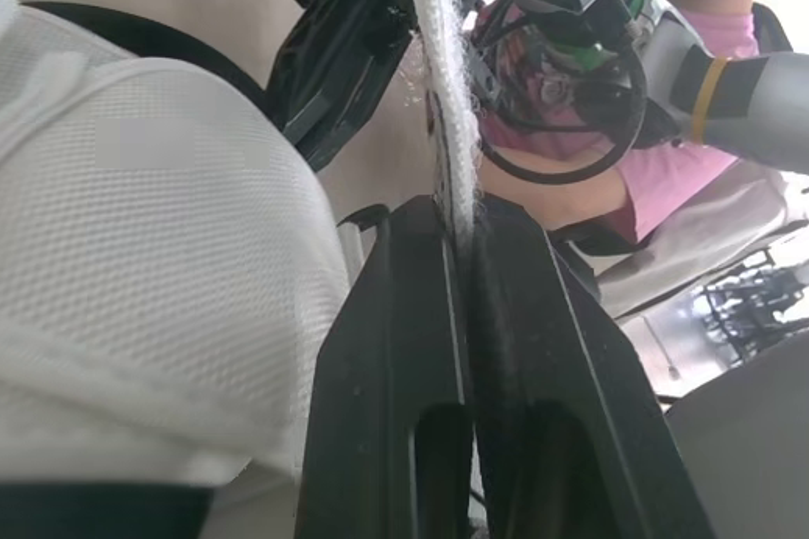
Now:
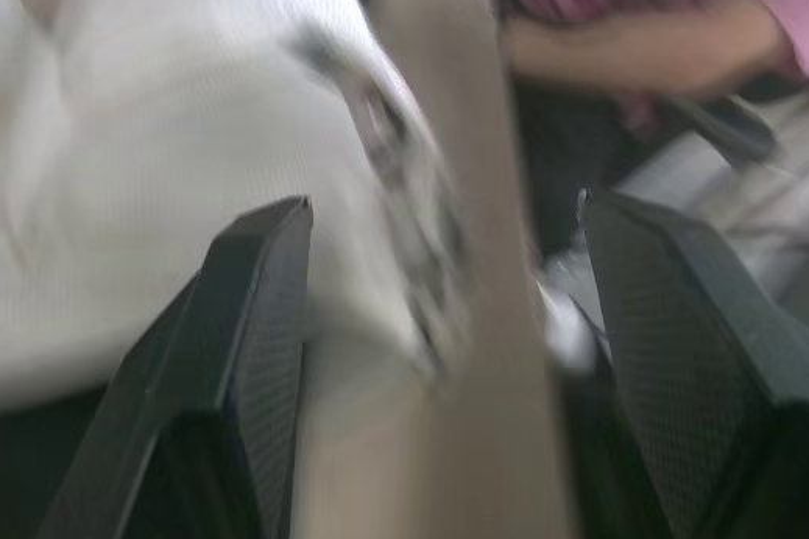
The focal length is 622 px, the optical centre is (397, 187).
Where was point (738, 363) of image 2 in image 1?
on the gripper
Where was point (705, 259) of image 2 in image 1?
on the gripper
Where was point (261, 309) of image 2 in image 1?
on the gripper
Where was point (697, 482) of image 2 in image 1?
on the gripper
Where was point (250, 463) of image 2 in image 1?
on the gripper
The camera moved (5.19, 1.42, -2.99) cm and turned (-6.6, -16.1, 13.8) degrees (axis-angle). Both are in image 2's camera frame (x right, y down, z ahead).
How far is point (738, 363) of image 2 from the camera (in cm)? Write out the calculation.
In image 1: it moves with the camera, so can't triangulate
Depth ~ 6.0 cm
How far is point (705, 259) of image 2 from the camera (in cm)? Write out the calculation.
In image 1: it moves with the camera, so can't triangulate
Depth ~ 7.1 cm
